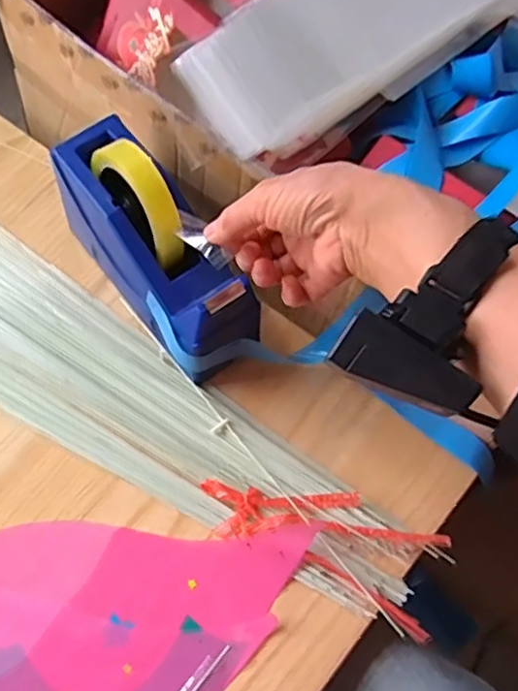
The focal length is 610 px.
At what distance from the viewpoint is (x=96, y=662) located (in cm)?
41.1

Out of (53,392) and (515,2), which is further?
(515,2)

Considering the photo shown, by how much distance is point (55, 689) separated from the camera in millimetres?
404

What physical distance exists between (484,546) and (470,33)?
0.698m

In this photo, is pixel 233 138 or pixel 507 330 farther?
pixel 233 138

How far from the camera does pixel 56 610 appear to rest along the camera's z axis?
42.3cm

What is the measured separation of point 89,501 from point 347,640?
9.02 inches

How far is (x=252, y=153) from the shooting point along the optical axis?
49.4 centimetres

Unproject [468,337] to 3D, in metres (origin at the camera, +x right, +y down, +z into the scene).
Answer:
(0.099, -0.001, 0.311)

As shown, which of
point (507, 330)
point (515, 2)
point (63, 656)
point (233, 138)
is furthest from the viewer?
point (515, 2)

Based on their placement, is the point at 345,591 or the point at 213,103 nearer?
the point at 345,591

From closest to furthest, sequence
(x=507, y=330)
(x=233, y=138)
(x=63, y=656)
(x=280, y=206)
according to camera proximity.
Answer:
(x=507, y=330) < (x=280, y=206) < (x=63, y=656) < (x=233, y=138)

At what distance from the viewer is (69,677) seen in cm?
40.6

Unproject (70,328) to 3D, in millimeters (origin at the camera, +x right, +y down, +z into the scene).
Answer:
(-167, -13, 532)

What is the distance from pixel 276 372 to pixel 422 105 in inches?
9.21

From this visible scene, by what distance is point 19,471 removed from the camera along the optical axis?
47.7 centimetres

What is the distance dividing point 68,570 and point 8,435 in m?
0.128

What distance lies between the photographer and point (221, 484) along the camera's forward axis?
0.468 meters

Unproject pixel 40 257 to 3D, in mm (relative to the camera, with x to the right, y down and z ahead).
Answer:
(-202, -78, 565)

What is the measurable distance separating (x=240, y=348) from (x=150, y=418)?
0.094 meters

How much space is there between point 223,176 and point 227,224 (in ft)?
0.466

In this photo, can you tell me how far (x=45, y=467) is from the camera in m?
0.479

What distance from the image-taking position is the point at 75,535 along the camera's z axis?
1.487 ft
